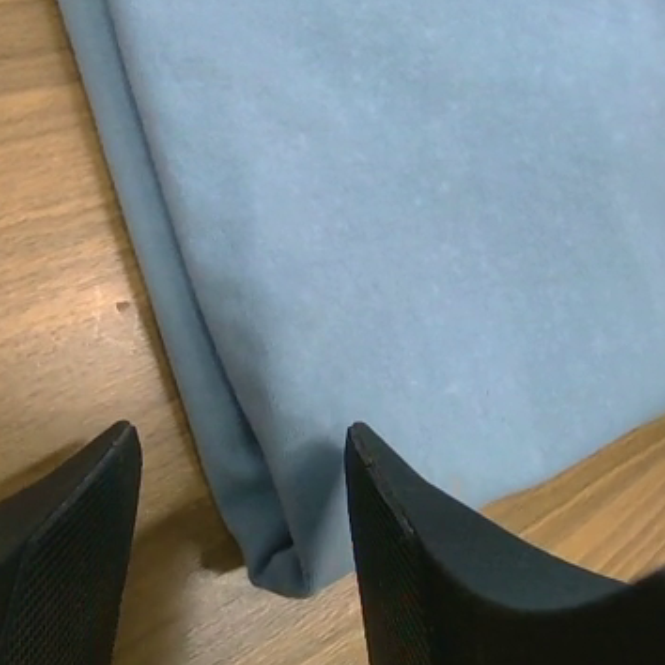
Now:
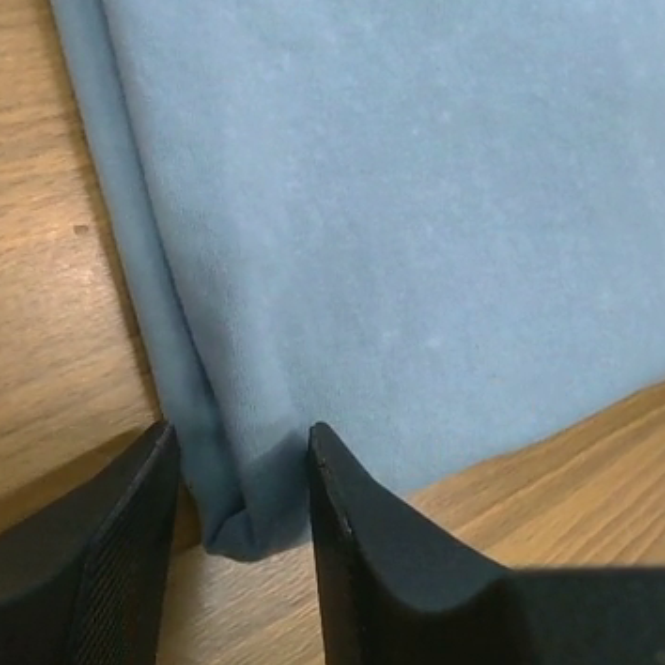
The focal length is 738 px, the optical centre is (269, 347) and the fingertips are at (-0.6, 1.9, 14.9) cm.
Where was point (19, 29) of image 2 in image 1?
[64, 131]
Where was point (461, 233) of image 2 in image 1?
[463, 291]
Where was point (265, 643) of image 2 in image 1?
out of view
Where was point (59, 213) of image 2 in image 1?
[103, 292]
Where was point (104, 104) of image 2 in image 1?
[141, 194]
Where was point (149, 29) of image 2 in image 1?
[179, 125]
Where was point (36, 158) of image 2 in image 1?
[82, 245]
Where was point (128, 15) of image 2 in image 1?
[160, 116]
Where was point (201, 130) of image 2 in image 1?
[231, 208]
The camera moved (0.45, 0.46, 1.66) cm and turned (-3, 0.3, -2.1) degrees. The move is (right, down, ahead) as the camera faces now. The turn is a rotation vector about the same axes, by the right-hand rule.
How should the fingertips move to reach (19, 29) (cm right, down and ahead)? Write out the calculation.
In image 1: (64, 131)
Lens distortion: small
Without the rotation = (64, 131) rotated by (3, -0.3, 2.1) degrees = (65, 80)
Parallax in y = 80 - 29 = 51 px
Pixels from centre = 80 - 347 = -267 px
Depth = (focal length × move down - pixels from centre × move ahead) / parallax = (738 × 0.46 - (-267) × 1.66) / 51 = (339.48 - (-443.22)) / 51 = 782.7 / 51 = 15.3 cm
Right of the camera = (x - centre x) × depth / focal length = (19 - 269) × 15.3 / 738 = -5.2 cm
Down from the camera = (y - centre y) × depth / focal length = (29 - 347) × 15.3 / 738 = -6.6 cm
Offset = (right, down, depth) - fingertips = (-5.2, -6.6, 15.3) - (-0.6, 1.9, 14.9) = (-4.6, -8.5, 0.4) cm
Is that point where the fingertips would close? no
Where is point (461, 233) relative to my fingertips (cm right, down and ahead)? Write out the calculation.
In image 1: (463, 291)
Lens distortion: small
Without the rotation = (463, 291) rotated by (3, -0.3, 2.1) degrees = (462, 259)
Parallax in y = 259 - 233 = 26 px
Pixels from centre = 259 - 347 = -88 px
Depth = (focal length × move down - pixels from centre × move ahead) / parallax = (738 × 0.46 - (-88) × 1.66) / 26 = (339.48 - (-146.08)) / 26 = 485.56 / 26 = 18.7 cm
Right of the camera = (x - centre x) × depth / focal length = (461 - 269) × 18.7 / 738 = 4.9 cm
Down from the camera = (y - centre y) × depth / focal length = (233 - 347) × 18.7 / 738 = -2.9 cm
Offset = (right, down, depth) - fingertips = (4.9, -2.9, 18.7) - (-0.6, 1.9, 14.9) = (5.5, -4.8, 3.8) cm
Is that point where the fingertips would close? no
